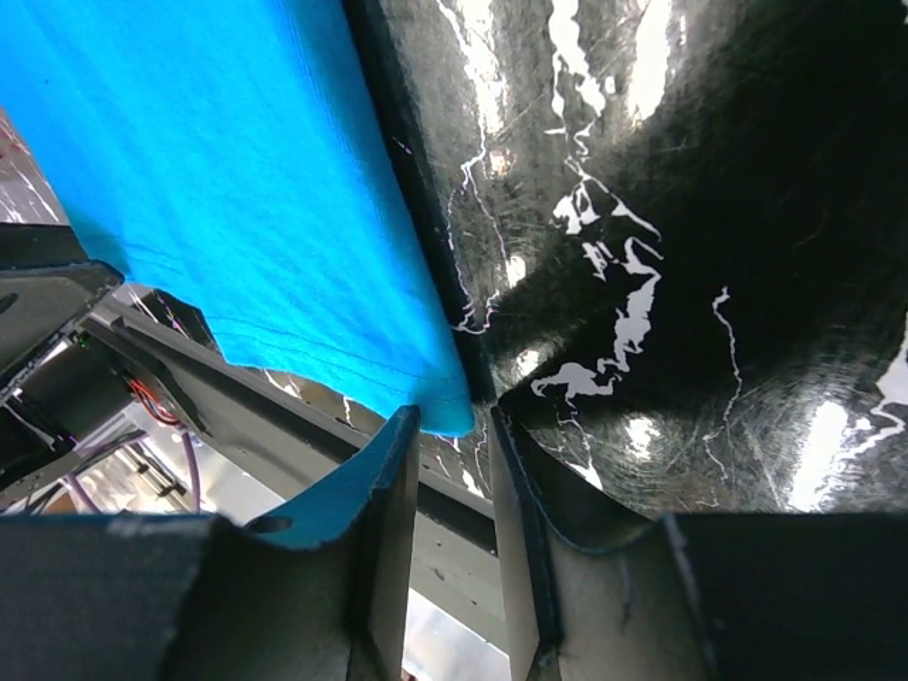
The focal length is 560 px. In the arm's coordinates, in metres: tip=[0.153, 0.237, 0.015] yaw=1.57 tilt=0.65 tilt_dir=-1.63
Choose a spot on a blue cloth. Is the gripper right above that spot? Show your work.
Blue cloth: at (203, 135)
Spot straight below the gripper: (453, 418)
Error right in the picture ≈ -0.074 m
Error up in the picture ≈ 0.059 m
Picture right, in the arm's axes = (cos(yaw), sin(yaw)) = (cos(1.57), sin(1.57)) = (0.001, 1.000)
Picture up, in the arm's axes = (-sin(yaw), cos(yaw)) = (-1.000, 0.001)
Move = error right × picture right + error up × picture up = -0.074 × (0.001, 1.000) + 0.059 × (-1.000, 0.001) = (-0.059, -0.074) m
Goal = tip + move = (0.153, 0.237) + (-0.059, -0.074) = (0.094, 0.163) m
Length of the move = √((-0.059)² + (-0.074)²) = 0.095 m
Lined up (within 0.02 m)? 0.095 ≥ 0.02, so no
